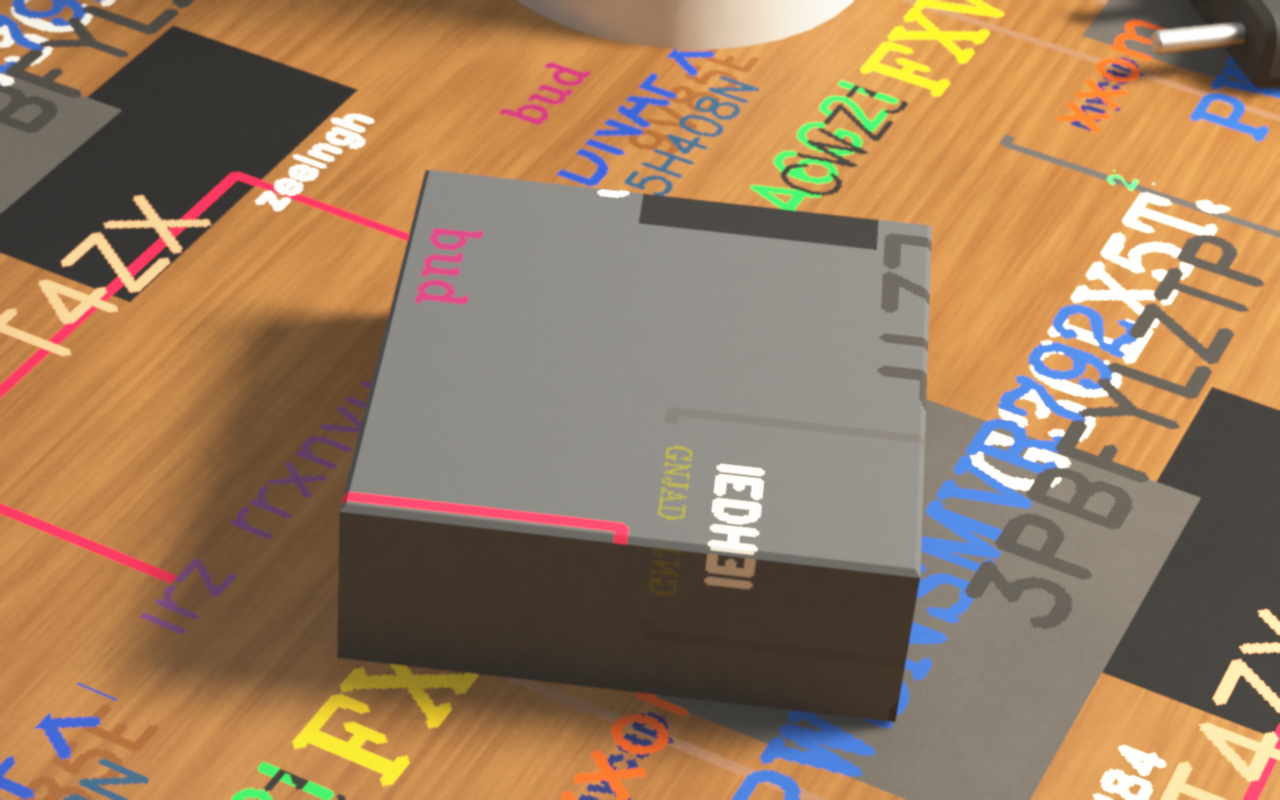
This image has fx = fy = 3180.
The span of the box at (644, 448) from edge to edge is 3.1 in.
